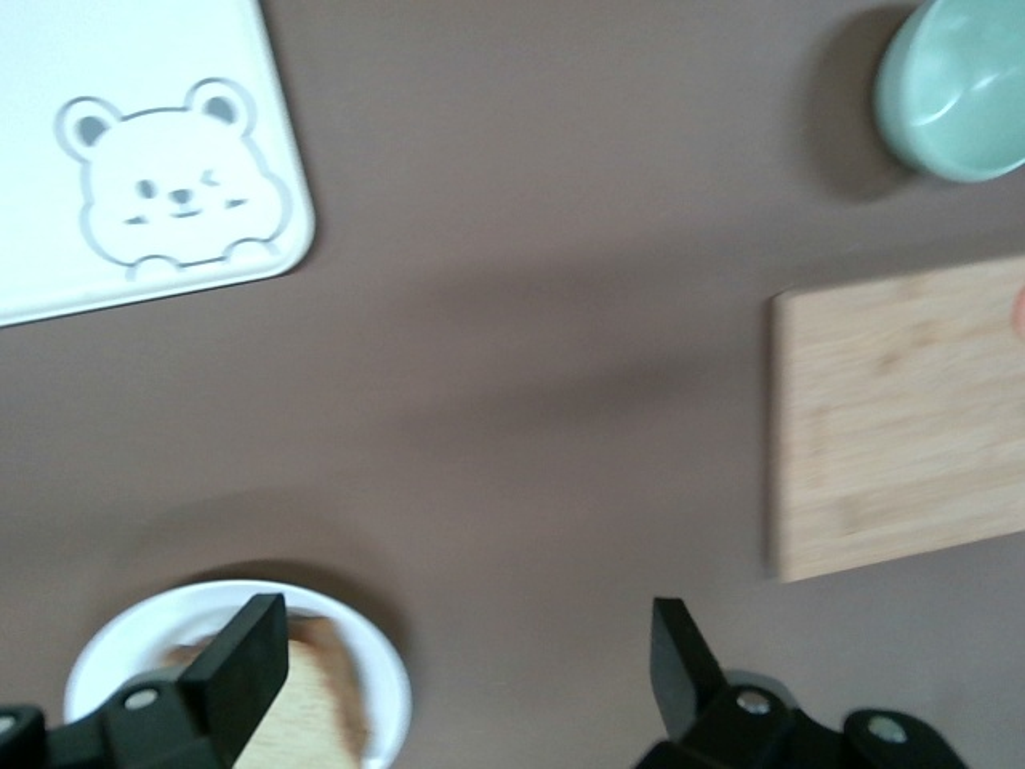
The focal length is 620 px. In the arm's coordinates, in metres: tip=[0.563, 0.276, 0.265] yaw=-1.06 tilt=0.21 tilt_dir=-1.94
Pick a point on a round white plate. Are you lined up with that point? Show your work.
Round white plate: at (183, 616)
Spot straight below the gripper: (441, 366)
Error right in the picture ≈ -0.183 m
Error up in the picture ≈ -0.159 m
Picture right, in the arm's axes = (cos(yaw), sin(yaw)) = (cos(-1.06), sin(-1.06)) = (0.489, -0.872)
Picture up, in the arm's axes = (-sin(yaw), cos(yaw)) = (0.872, 0.489)
Move = error right · picture right + error up · picture up = -0.183 · (0.489, -0.872) + (-0.159) · (0.872, 0.489) = (-0.228, 0.082) m
New position = tip + move = (0.563, 0.276) + (-0.228, 0.082) = (0.335, 0.358) m
Length of the move = √((-0.228)² + 0.082²) = 0.242 m
Lined up (within 0.02 m)? 0.242 ≥ 0.02, so no
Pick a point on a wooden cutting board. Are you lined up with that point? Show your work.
Wooden cutting board: at (899, 388)
Spot straight below the gripper: (441, 366)
Error right in the picture ≈ 0.344 m
Error up in the picture ≈ -0.031 m
Picture right, in the arm's axes = (cos(yaw), sin(yaw)) = (cos(-1.06), sin(-1.06)) = (0.489, -0.872)
Picture up, in the arm's axes = (-sin(yaw), cos(yaw)) = (0.872, 0.489)
Move = error right · picture right + error up · picture up = 0.344 · (0.489, -0.872) + (-0.031) · (0.872, 0.489) = (0.141, -0.315) m
New position = tip + move = (0.563, 0.276) + (0.141, -0.315) = (0.704, -0.039) m
Length of the move = √(0.141² + (-0.315)²) = 0.345 m
Lined up (within 0.02 m)? 0.345 ≥ 0.02, so no
